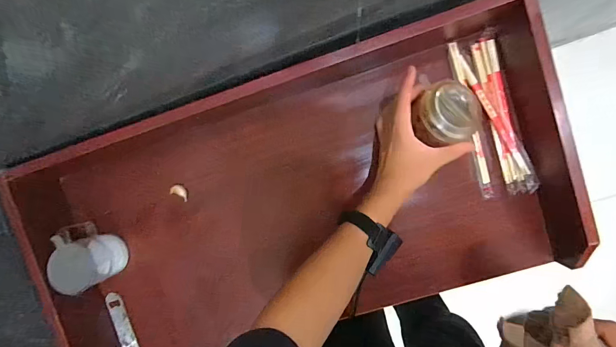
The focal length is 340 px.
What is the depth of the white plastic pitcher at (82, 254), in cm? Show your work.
Edges: (48, 258), (129, 258)
Real size ≈ 13.9 cm
Apparent size = 129 - 48 = 81 px
Distance = focal length · real size / apparent size = 340 · 13.9 / 81 = 58.3 cm
